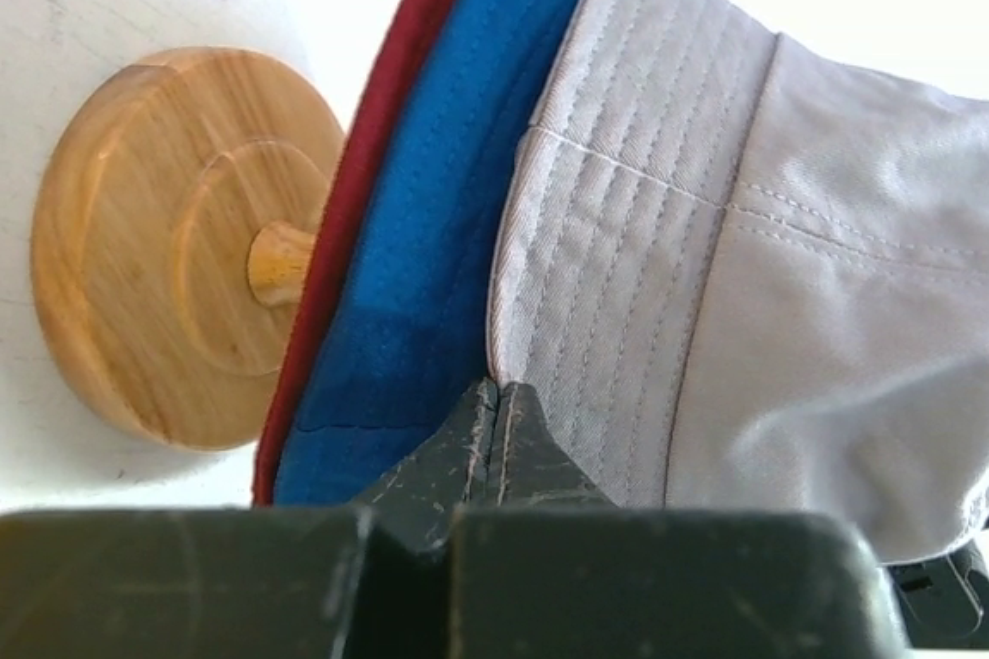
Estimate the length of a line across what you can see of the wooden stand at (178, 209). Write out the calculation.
Real size ≈ 13.5 cm
Edges: (118, 426), (224, 50)
Apparent size = √((224 - 118)² + (426 - 50)²) = 391 px
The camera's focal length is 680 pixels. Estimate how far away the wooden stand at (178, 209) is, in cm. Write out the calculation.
Distance from the camera = focal length × real size / apparent size = 680 × 13.5 / 391 = 23.5 cm
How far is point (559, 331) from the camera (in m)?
0.149
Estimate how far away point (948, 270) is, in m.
0.168
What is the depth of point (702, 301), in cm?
15.8
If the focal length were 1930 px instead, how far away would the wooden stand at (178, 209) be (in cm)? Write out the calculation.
Distance from the camera = focal length × real size / apparent size = 1930 × 13.5 / 391 = 66.6 cm
